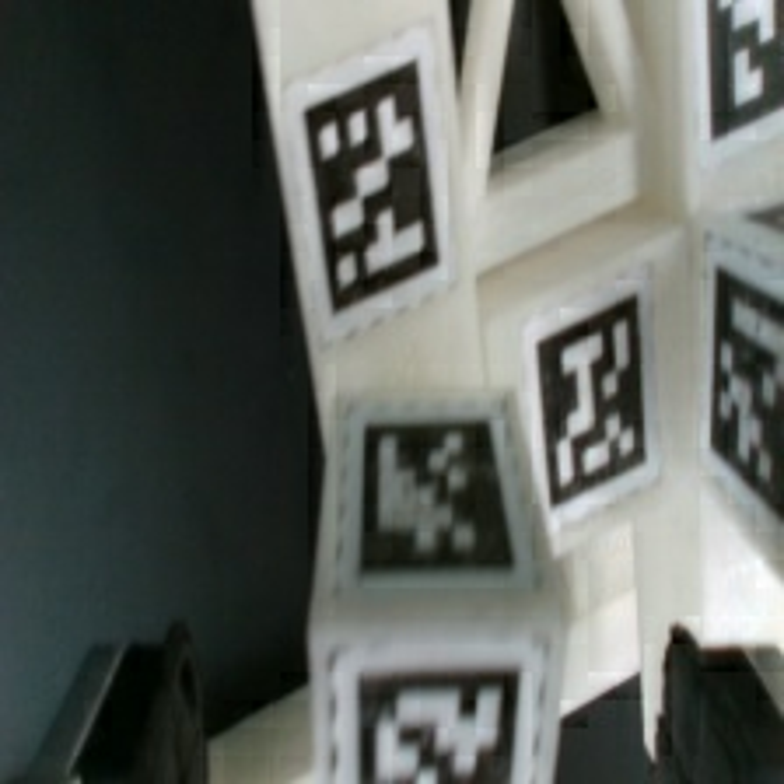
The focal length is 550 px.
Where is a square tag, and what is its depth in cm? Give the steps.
Location: (369, 155)
Edge pixels: (298, 191), (444, 177)
Size in pixels = √((444 - 298)² + (191 - 177)²) = 147 px
Real size ≈ 2.5 cm
Depth = focal length × real size / size in pixels = 550 × 2.5 / 147 = 9.4 cm
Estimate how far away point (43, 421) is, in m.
0.19
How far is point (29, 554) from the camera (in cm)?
19.8
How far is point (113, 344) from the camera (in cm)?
18.9
